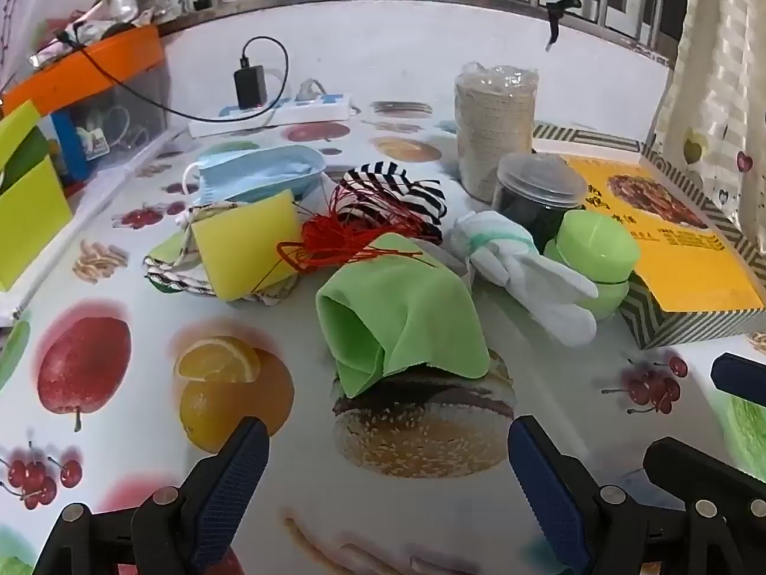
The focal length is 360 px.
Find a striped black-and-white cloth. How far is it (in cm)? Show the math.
Position in the image: (421, 196)
Edge pixels: (339, 184), (447, 211)
Size in the image = sqrt((447 - 339)**2 + (211 - 184)**2) = 111 px
Physical size ~ 7.8 cm
Depth = focal length * physical size / size in the image = 360 * 7.8 / 111 = 25.3 cm
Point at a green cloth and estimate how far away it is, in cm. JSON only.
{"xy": [392, 315], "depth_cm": 13.0}
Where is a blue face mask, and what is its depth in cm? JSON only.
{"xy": [229, 175], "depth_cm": 20.3}
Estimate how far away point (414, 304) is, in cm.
13.3
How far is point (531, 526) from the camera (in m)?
0.134
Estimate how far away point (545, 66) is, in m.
0.487
